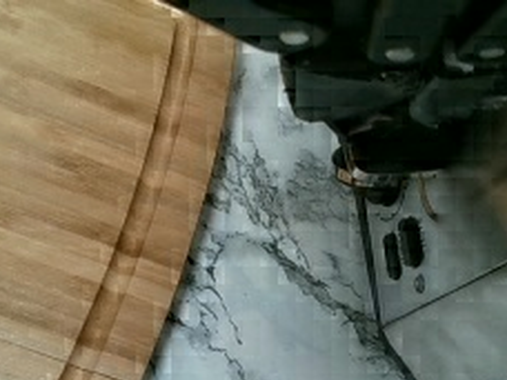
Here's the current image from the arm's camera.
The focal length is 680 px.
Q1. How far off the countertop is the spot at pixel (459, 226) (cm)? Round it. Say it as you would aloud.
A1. Nine centimetres.

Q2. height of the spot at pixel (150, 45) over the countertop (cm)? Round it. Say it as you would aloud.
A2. Two centimetres.

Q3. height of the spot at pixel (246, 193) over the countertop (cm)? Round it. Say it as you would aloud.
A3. Zero centimetres.

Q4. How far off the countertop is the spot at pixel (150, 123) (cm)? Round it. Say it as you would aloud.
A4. Two centimetres.

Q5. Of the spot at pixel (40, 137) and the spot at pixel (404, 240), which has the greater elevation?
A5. The spot at pixel (404, 240).

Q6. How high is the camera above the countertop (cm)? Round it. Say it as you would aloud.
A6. Twenty-six centimetres.

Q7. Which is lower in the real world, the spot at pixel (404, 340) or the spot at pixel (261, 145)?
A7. The spot at pixel (261, 145).

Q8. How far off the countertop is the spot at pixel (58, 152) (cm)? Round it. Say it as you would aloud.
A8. Two centimetres.

